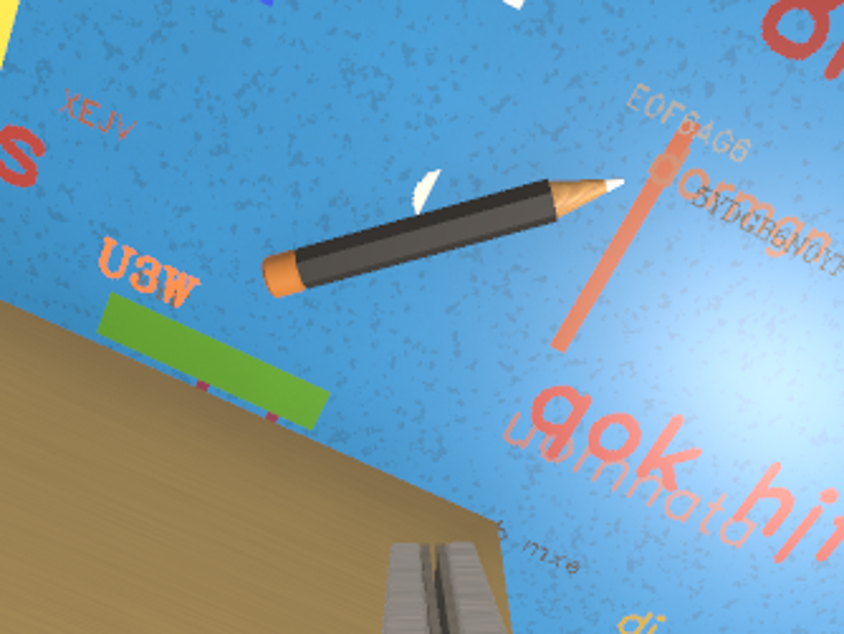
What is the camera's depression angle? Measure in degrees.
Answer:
73
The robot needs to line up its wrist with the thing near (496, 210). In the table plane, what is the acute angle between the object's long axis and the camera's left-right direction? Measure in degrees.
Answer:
15
